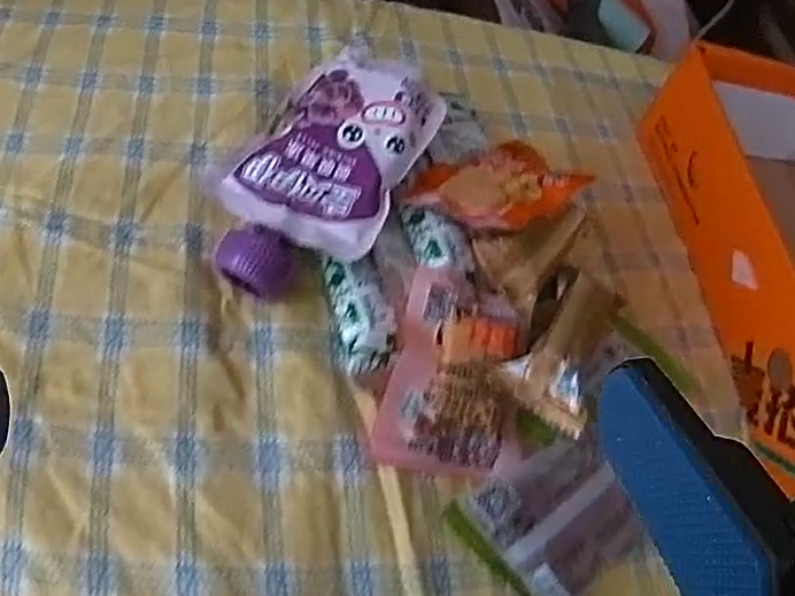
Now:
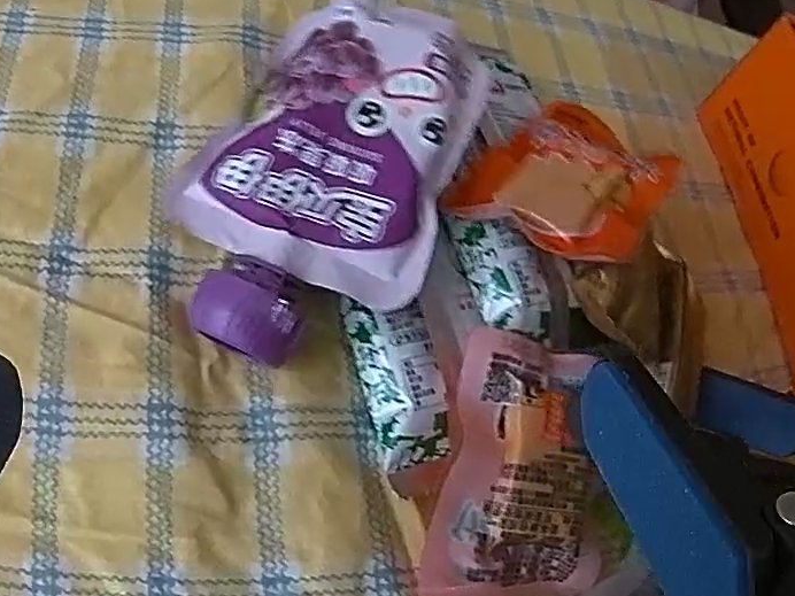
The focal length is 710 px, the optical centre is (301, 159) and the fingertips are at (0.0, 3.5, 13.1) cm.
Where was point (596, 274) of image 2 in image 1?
[496, 240]
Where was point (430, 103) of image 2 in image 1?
[395, 126]
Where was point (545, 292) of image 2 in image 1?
[469, 255]
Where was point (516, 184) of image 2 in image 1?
[449, 184]
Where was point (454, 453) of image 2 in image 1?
[399, 354]
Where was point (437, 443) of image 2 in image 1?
[389, 356]
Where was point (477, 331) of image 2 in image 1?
[419, 273]
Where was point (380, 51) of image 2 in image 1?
[363, 89]
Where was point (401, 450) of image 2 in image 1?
[362, 358]
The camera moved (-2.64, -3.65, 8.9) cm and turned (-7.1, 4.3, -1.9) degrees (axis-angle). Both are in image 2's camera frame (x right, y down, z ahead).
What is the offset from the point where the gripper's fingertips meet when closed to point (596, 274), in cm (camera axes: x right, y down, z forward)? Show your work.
Match in image 1: (496, 240)
Lens distortion: too large to triangulate
Depth by eye ≈ 18.9 cm
Right of the camera ≈ 8.4 cm
Down from the camera ≈ 3.3 cm
Offset = (right, down, depth) - fingertips = (8.4, 3.3, 18.9) - (0.0, 3.5, 13.1) = (8.4, -0.2, 5.8) cm
If I closed now, would that point be between the fingertips? no
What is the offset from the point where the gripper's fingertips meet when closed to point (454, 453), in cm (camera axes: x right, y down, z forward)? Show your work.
Match in image 1: (399, 354)
Lens distortion: too large to triangulate
Depth by eye ≈ 17.8 cm
Right of the camera ≈ 4.1 cm
Down from the camera ≈ 8.0 cm
Offset = (right, down, depth) - fingertips = (4.1, 8.0, 17.8) - (0.0, 3.5, 13.1) = (4.1, 4.5, 4.7) cm
If I closed now, would that point be between the fingertips? no
